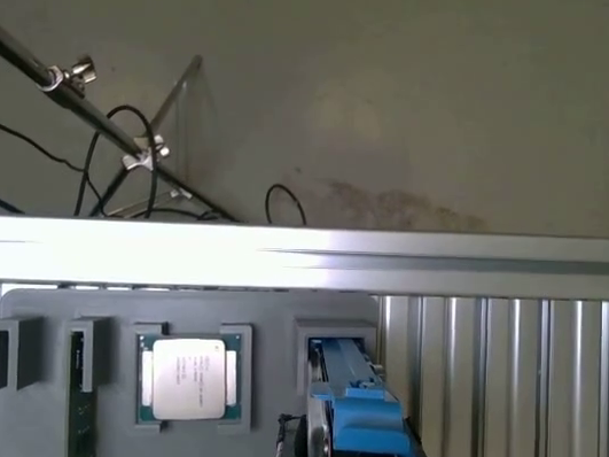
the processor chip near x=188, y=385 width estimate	3.8 centimetres.
